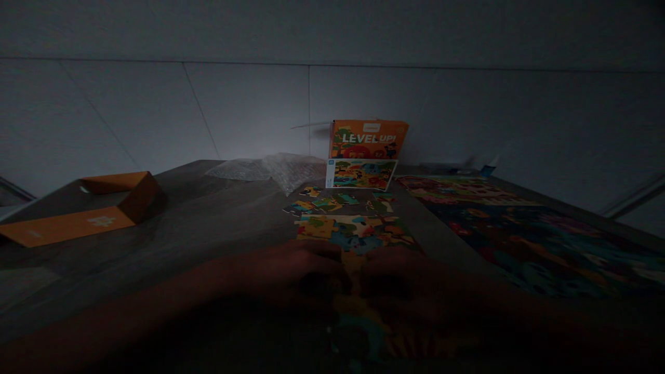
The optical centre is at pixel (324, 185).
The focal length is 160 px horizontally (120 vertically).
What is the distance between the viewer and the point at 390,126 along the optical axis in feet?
1.394

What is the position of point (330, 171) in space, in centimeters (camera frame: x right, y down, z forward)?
(1.7, -5.1, 43.4)

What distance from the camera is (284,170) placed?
455 millimetres

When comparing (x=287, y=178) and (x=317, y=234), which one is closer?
(x=317, y=234)

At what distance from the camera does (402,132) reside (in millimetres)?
434

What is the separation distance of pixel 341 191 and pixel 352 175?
0.219 ft

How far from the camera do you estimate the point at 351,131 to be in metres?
0.431

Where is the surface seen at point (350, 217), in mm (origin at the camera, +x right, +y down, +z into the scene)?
(54, 86, 331)

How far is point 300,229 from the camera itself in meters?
0.298

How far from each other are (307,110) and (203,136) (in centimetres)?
44.6

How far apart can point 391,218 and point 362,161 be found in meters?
0.196

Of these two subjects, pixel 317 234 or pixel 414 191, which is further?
pixel 414 191

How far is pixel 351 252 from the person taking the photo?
25.0cm

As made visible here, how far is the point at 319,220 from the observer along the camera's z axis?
32.1 centimetres

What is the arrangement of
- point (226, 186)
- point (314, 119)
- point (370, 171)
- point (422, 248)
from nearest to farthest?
point (422, 248) < point (370, 171) < point (226, 186) < point (314, 119)

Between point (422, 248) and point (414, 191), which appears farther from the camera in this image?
point (414, 191)

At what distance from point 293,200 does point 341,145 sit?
0.242 metres

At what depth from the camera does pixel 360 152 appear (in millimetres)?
468

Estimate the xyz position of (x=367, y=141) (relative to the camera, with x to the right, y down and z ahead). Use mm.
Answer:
(121, -165, 446)

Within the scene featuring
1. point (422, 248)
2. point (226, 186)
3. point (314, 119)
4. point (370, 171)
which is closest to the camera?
point (422, 248)

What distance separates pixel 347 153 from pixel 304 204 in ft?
0.756

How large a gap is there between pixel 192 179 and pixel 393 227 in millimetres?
621

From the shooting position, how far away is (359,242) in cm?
27.1
